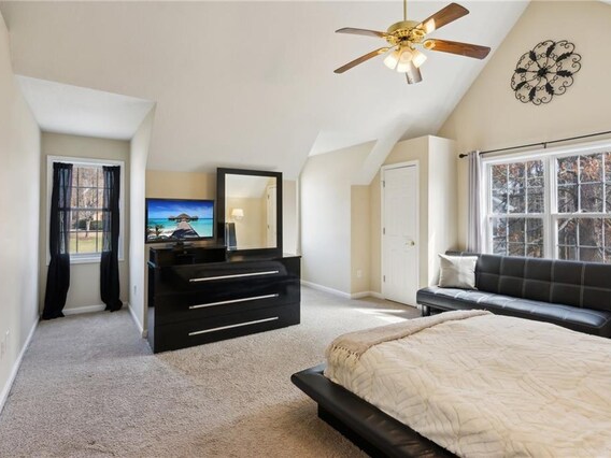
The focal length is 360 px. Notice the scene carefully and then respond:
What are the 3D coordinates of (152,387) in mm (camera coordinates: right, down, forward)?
(-1154, 1198, 2734)

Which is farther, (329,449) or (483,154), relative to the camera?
(483,154)

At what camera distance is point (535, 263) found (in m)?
3.88

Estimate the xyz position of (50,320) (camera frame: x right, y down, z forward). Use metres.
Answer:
(-3.12, 1.12, 4.47)

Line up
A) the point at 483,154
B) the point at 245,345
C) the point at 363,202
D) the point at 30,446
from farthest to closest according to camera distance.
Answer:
the point at 363,202 → the point at 483,154 → the point at 245,345 → the point at 30,446

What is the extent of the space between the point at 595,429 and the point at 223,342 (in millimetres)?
3073

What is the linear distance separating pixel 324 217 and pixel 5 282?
14.1 ft

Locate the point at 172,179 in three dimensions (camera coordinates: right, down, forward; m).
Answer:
(-1.49, -0.56, 4.06)

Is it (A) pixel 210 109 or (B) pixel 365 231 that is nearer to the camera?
(A) pixel 210 109

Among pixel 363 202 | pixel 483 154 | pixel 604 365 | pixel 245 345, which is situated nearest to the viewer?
pixel 604 365

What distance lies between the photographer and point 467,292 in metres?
4.08

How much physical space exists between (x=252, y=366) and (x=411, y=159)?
3.47m

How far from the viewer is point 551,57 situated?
13.1ft

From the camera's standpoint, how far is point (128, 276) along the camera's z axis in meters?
5.15

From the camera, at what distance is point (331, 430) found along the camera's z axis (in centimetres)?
214

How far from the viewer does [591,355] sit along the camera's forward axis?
1824 mm

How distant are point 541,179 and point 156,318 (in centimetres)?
455

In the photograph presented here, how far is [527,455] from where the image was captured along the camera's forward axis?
45.6 inches

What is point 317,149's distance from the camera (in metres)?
5.85

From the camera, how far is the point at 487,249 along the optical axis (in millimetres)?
4697

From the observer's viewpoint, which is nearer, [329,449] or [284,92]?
[329,449]

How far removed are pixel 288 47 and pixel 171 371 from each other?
3.02 m

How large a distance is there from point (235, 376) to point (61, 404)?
1167 mm
